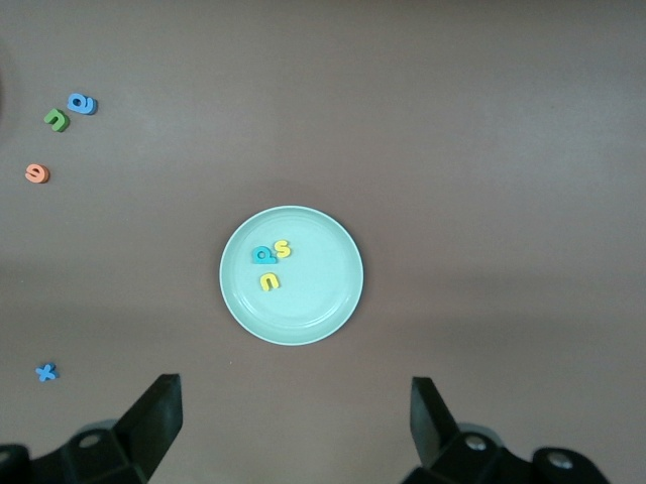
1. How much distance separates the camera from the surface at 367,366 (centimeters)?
I'd estimate 59 cm.
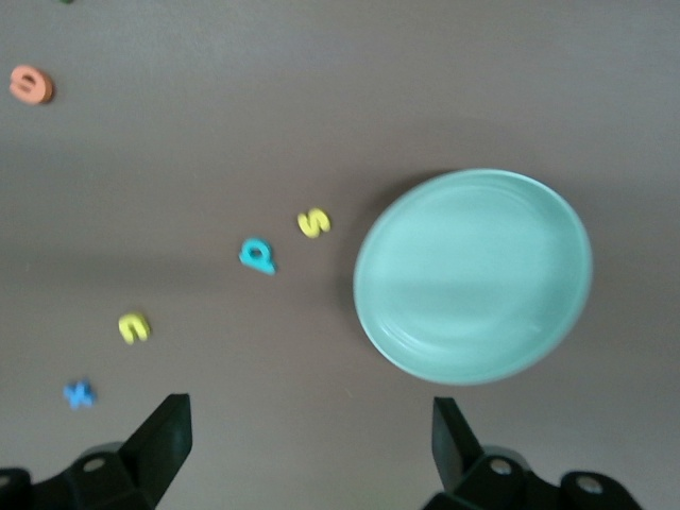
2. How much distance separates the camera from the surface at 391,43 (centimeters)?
I'd estimate 31 cm.
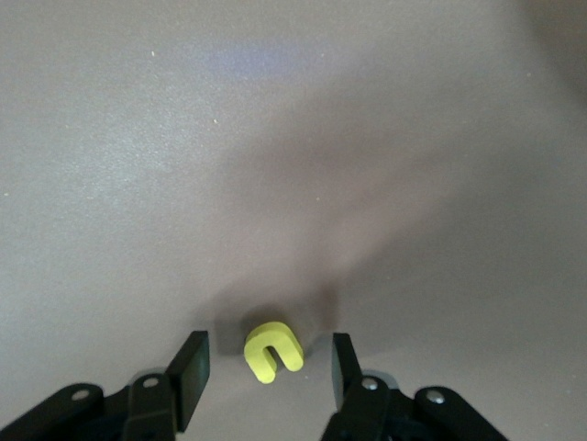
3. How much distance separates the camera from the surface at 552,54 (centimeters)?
I'd estimate 14 cm.
